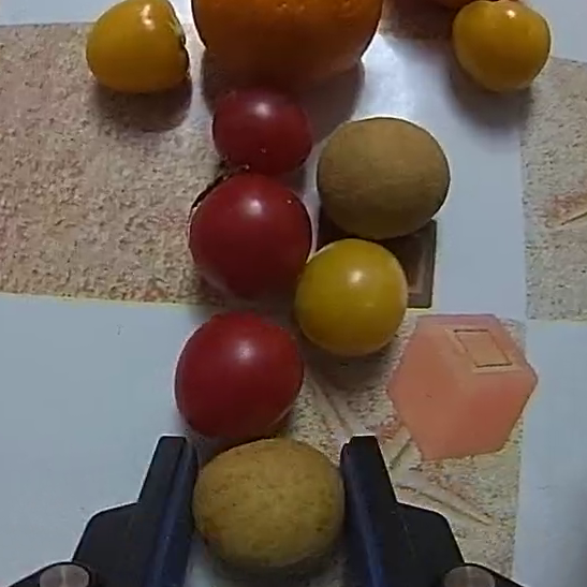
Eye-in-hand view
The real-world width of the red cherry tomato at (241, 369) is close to 22 millimeters.
